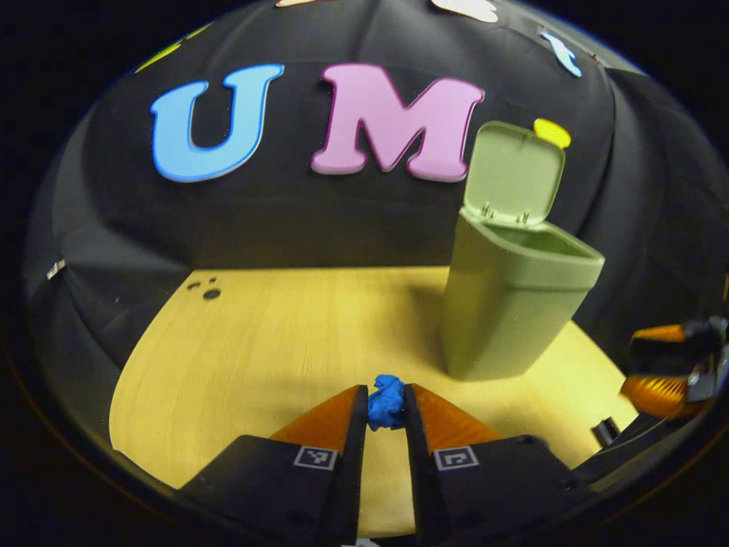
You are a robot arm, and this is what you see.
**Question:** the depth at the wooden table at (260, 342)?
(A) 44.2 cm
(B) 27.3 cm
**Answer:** (A) 44.2 cm

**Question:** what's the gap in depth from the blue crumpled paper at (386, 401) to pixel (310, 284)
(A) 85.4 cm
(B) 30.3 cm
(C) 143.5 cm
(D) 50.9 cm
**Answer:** (D) 50.9 cm

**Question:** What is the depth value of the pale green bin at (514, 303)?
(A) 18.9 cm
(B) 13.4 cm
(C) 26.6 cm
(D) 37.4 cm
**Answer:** (C) 26.6 cm

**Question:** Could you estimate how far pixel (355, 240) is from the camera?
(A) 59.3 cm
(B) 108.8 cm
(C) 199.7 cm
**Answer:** (A) 59.3 cm

